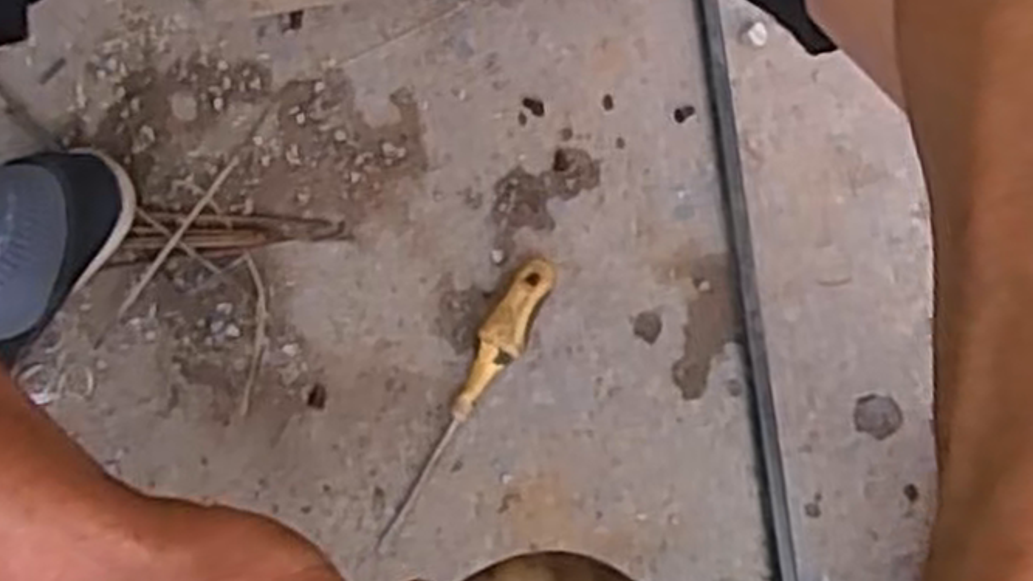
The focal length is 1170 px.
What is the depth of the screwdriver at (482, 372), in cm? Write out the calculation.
Edges: (528, 259), (382, 551)
Physical span across the view ≈ 21.1 cm
Apparent span = √((528 - 382)² + (551 - 259)²) = 326 px
Depth = focal length × physical span / apparent span = 1170 × 21.1 / 326 = 75.7 cm
